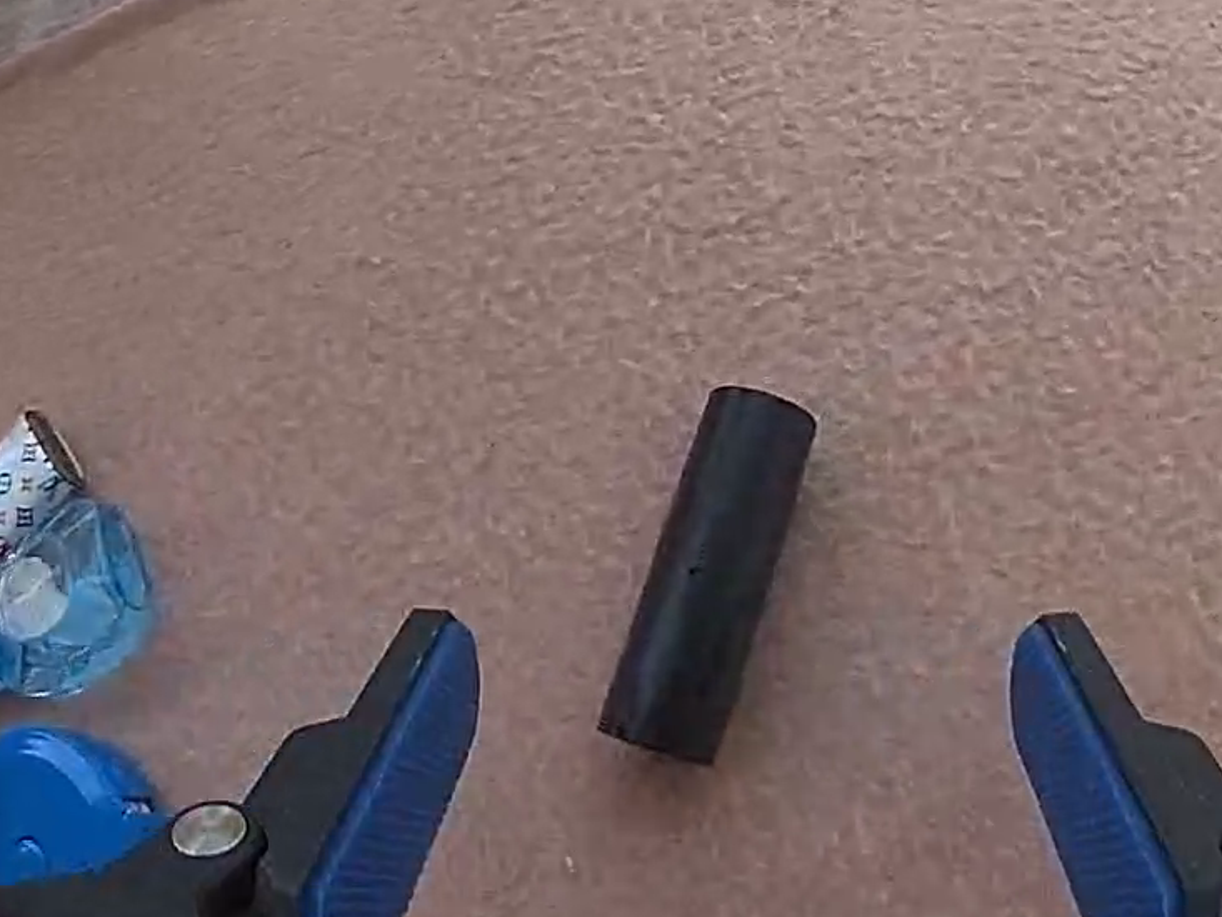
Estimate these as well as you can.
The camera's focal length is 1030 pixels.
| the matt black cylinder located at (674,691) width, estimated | 1.6 cm |
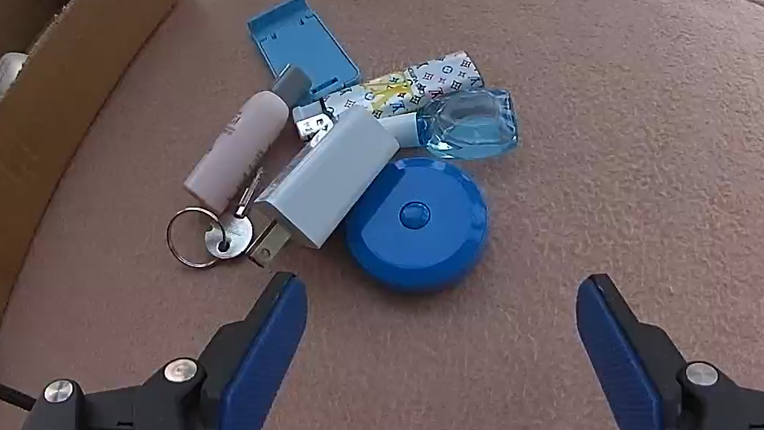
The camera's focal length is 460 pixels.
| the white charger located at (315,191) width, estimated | 2.5 cm |
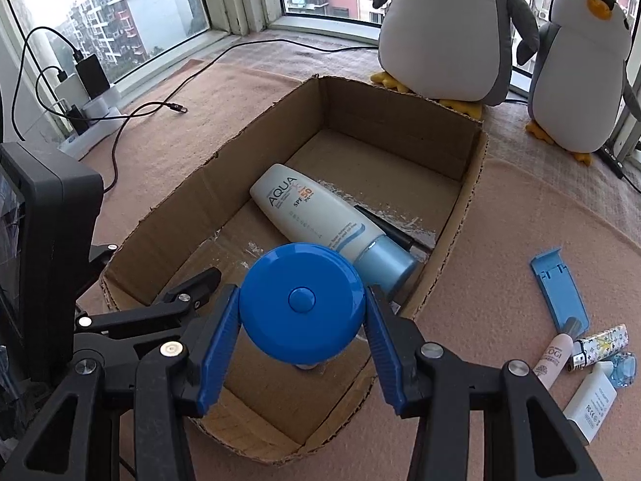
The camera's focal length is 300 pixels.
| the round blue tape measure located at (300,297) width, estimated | 4.6 cm |
